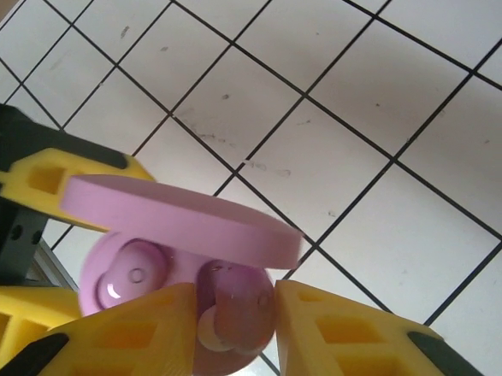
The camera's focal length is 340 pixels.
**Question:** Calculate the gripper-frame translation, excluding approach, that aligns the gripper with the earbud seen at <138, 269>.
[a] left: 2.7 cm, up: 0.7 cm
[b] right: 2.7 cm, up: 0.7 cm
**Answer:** a

